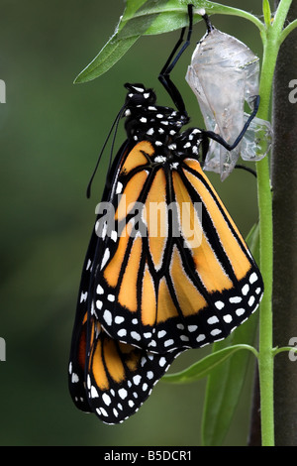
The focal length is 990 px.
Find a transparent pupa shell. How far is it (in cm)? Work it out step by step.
Location: (228, 97)
Edge pixels: (214, 28), (230, 173)
Apparent size = sqrt((230 - 214)**2 + (173 - 28)**2) = 146 px
Real size ~ 2.4 cm
Depth = focal length * real size / apparent size = 990 * 2.4 / 146 = 16.3 cm
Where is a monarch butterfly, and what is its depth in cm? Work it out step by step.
Location: (155, 260)
Edge pixels: (126, 417), (191, 10)
Apparent size = sqrt((191 - 126)**2 + (417 - 10)**2) = 412 px
Real size ~ 7.6 cm
Depth = focal length * real size / apparent size = 990 * 7.6 / 412 = 18.3 cm
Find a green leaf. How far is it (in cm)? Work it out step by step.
Location: (228, 374)
Edge pixels: (210, 445), (257, 227)
Apparent size = sqrt((257 - 210)**2 + (445 - 227)**2) = 223 px
Real size ~ 4.3 cm
Depth = focal length * real size / apparent size = 990 * 4.3 / 223 = 19.1 cm
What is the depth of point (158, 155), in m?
0.189
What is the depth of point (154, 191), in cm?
18.6
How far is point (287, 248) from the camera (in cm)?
16.6
